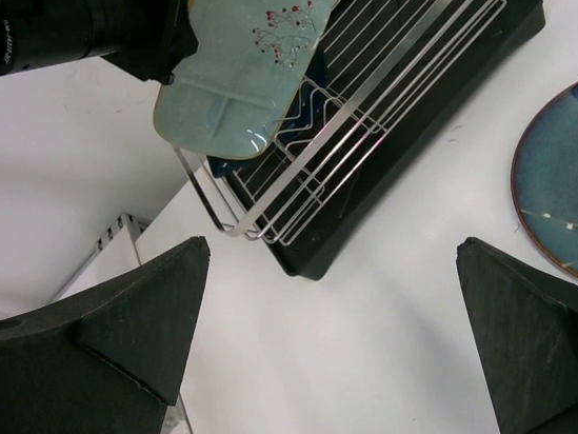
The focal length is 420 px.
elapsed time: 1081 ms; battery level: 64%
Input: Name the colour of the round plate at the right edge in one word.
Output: Blue
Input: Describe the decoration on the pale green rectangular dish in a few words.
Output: Branches with red berries
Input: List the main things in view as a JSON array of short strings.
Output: ["dish rack", "black tray", "pale green rectangular dish", "round blue plate", "white surface", "black gripper fingers", "black robot arm or gripper part"]
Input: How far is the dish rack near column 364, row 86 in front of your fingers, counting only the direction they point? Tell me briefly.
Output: 237 mm ahead.
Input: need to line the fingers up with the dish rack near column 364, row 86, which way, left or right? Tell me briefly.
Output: Right, that's it.
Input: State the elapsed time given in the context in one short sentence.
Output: The elapsed time is 1081 ms.
